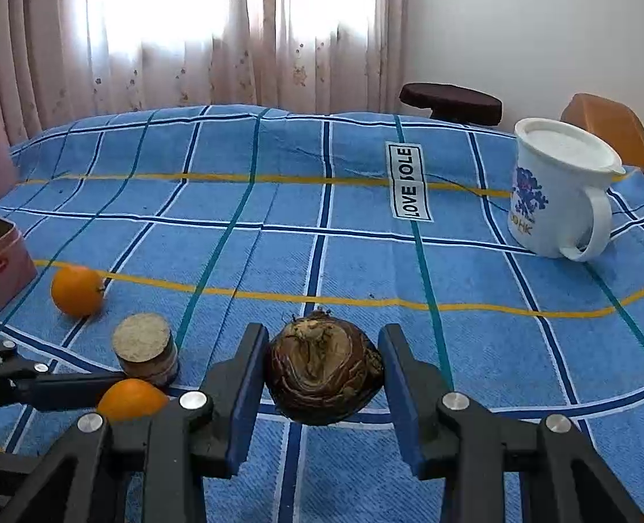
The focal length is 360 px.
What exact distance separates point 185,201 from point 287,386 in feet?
0.88

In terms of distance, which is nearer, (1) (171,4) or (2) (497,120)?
(1) (171,4)

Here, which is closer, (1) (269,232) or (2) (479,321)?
(2) (479,321)

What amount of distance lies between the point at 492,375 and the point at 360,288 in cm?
10.0

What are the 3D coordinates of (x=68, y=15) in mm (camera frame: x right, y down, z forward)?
(-778, -734, 663)

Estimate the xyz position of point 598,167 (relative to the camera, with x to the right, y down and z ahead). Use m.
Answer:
(0.206, -0.066, 0.197)

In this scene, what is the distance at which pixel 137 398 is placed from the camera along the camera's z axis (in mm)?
129

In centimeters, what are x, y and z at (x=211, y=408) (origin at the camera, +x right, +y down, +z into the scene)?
(-2.7, 3.6, 7.8)

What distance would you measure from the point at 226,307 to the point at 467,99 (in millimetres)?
1944

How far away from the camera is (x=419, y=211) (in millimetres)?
313

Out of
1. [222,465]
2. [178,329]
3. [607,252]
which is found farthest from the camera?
[607,252]

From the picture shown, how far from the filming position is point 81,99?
0.84 meters

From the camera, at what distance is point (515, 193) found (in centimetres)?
26.3

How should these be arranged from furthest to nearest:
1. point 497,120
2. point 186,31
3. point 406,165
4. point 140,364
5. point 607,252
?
1. point 497,120
2. point 186,31
3. point 406,165
4. point 607,252
5. point 140,364

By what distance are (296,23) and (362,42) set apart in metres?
0.55

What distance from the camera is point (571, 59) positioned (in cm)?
149.2

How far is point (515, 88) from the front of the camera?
182.9 centimetres

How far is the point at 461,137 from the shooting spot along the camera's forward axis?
33.3 cm

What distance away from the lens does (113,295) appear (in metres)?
0.22

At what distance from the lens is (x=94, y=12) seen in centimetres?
71.9

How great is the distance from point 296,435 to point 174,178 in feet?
1.00

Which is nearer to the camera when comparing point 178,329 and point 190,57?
point 178,329

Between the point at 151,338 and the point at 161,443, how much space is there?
0.354ft
